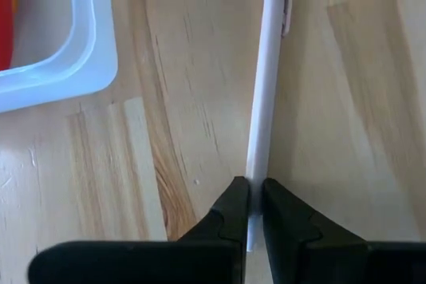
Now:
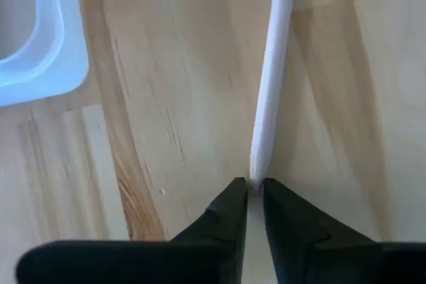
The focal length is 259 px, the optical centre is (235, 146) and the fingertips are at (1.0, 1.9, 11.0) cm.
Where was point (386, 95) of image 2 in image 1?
out of view
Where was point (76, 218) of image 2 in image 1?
[117, 204]
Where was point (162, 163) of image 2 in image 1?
[197, 154]
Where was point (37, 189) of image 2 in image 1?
[83, 175]
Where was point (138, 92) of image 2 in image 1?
[176, 87]
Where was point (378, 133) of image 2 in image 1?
[421, 130]
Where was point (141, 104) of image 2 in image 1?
[179, 97]
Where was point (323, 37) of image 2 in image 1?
[362, 33]
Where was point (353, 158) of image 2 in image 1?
[392, 156]
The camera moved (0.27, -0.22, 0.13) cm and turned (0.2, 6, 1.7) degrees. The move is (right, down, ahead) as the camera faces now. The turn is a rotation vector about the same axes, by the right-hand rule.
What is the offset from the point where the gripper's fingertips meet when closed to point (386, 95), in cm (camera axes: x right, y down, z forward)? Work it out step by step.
Match in image 1: out of view, so can't triangulate
Depth ≈ 10.6 cm
Right of the camera = (x − centre x) × depth ÷ focal length = (386 − 235) × 10.6 ÷ 259 = 6.2 cm
Down from the camera = (y − centre y) × depth ÷ focal length = (95 − 146) × 10.6 ÷ 259 = -2.1 cm
Offset = (right, down, depth) − fingertips = (6.2, -2.1, 10.6) − (1.0, 1.9, 11.0) = (5.2, -4.0, -0.4) cm
Between the fingers? no
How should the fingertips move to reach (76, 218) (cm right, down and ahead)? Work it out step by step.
Match in image 1: (117, 204)
Lens distortion: small
With the camera's turn undone = (117, 204) rotated by (-0.2, -6, -1.7) degrees = (84, 212)
Parallax in x = 84 − 76 = 8 px, too small to triangulate
Depth ≈ 10.5 cm
Right of the camera = (x − centre x) × depth ÷ focal length = (76 − 235) × 10.5 ÷ 259 = -6.4 cm
Down from the camera = (y − centre y) × depth ÷ focal length = (218 − 146) × 10.5 ÷ 259 = 2.9 cm
Offset = (right, down, depth) − fingertips = (-6.4, 2.9, 10.5) − (1.0, 1.9, 11.0) = (-7.4, 1.0, -0.5) cm
Between the fingers? no
